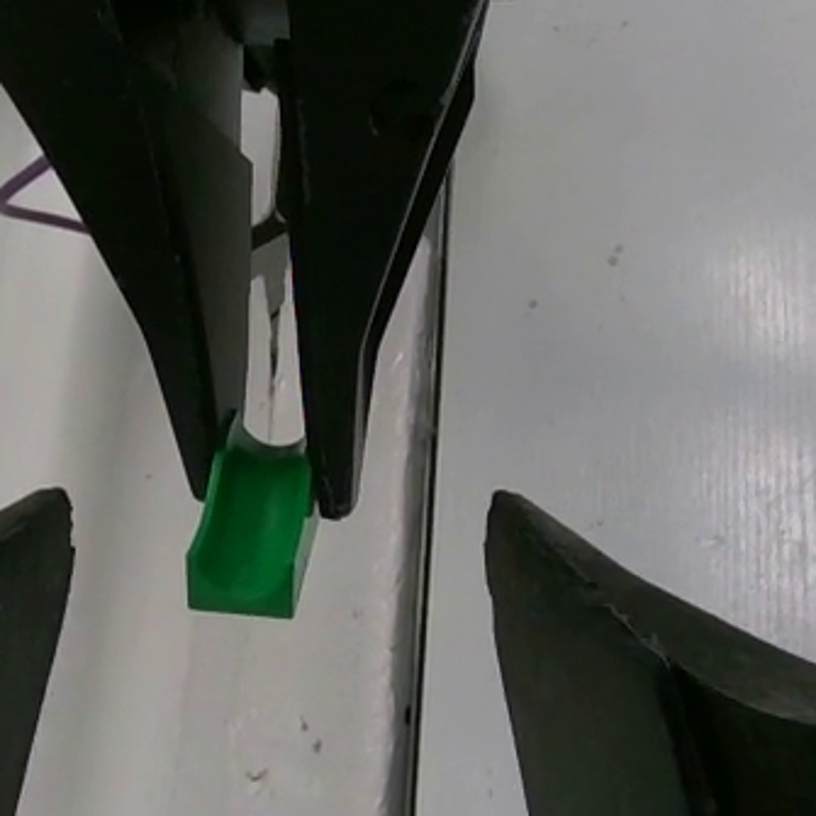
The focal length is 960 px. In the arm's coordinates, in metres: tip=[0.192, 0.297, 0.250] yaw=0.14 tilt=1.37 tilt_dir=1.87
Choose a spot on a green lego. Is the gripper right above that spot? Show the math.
Green lego: at (247, 527)
Spot straight below the gripper: (275, 513)
Error right in the image ≈ -0.001 m
Error up in the image ≈ -0.004 m
Image right, in the arm's axes = (cos(yaw), sin(yaw)) = (cos(0.14), sin(0.14)) = (0.990, 0.140)
Image up, in the arm's axes = (-sin(yaw), cos(yaw)) = (-0.140, 0.990)
Move = error right · image right + error up · image up = -0.001 · (0.990, 0.140) + (-0.004) · (-0.140, 0.990) = (0.000, -0.004) m
New position = tip + move = (0.192, 0.297) + (0.000, -0.004) = (0.192, 0.293) m
Distance to move = √(0.000² + (-0.004)²) = 0.004 m
Lined up (within 0.02 m)? 0.004 < 0.02, so yes
